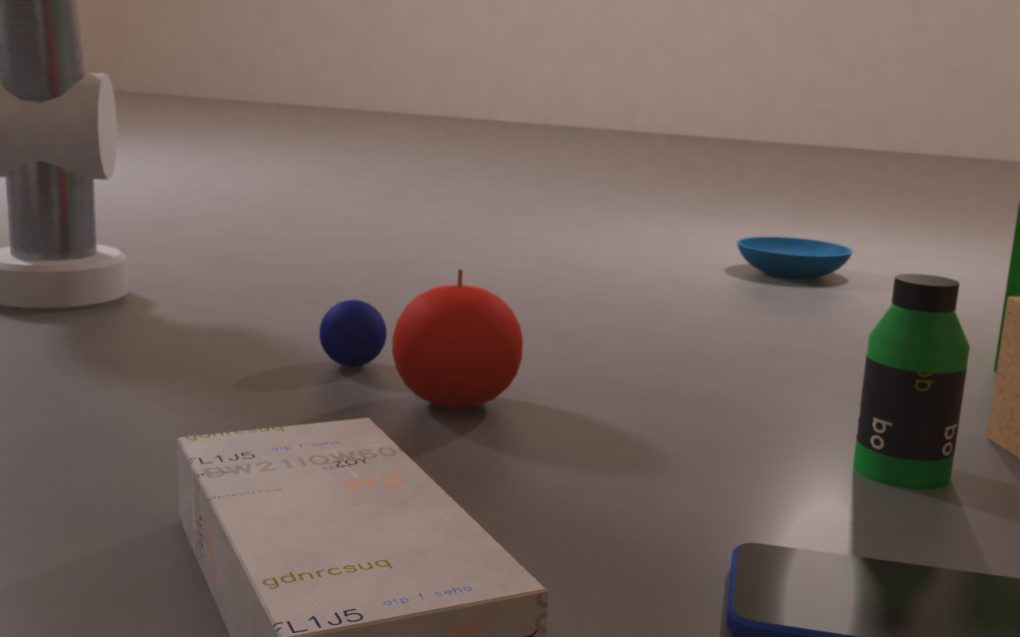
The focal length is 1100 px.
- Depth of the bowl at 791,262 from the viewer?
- Approx. 1039 millimeters
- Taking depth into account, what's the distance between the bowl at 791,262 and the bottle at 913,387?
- Approx. 521 millimeters
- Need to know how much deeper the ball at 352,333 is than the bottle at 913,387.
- Approx. 154 millimeters
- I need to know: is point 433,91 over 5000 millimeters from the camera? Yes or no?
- No
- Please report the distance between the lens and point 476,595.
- Approx. 337 millimeters
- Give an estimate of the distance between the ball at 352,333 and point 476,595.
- Approx. 366 millimeters
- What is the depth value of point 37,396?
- Approx. 621 millimeters
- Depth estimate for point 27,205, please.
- Approx. 812 millimeters
